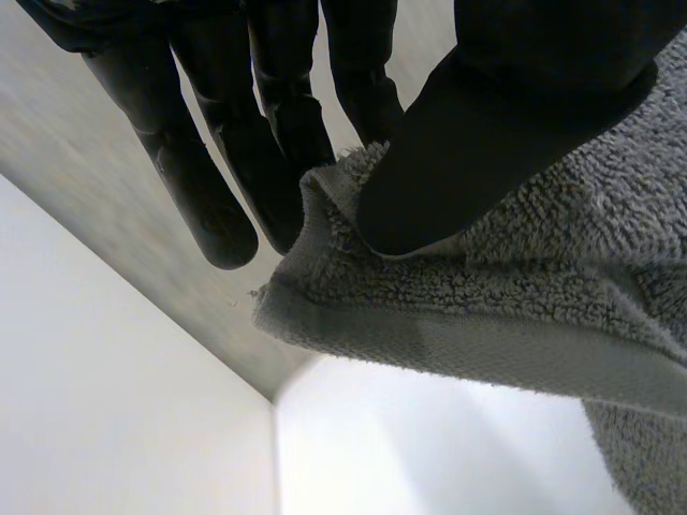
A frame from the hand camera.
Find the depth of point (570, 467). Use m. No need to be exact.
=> 0.36 meters
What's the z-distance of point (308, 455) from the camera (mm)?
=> 633 millimeters
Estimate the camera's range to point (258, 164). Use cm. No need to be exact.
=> 14 centimeters
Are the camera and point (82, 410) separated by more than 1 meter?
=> No
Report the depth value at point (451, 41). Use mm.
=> 729 millimeters
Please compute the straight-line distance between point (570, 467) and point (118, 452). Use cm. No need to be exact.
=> 46 centimeters
